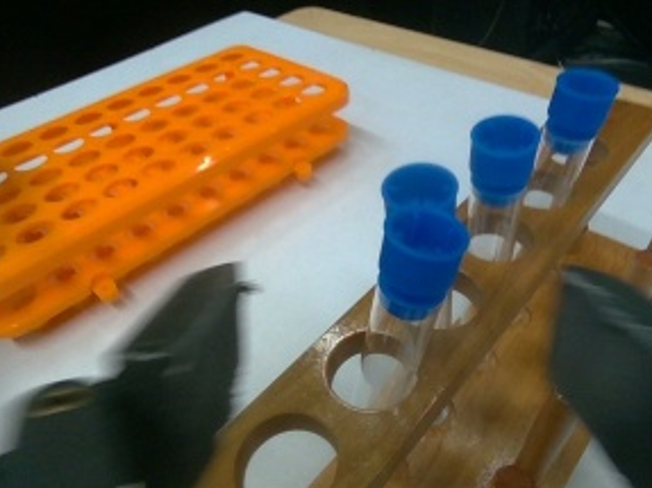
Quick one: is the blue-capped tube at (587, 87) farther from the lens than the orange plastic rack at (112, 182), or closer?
closer
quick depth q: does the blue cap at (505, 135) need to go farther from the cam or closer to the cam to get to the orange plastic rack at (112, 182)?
farther
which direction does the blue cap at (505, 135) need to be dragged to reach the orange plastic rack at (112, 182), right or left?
left
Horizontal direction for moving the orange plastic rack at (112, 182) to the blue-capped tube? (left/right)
right
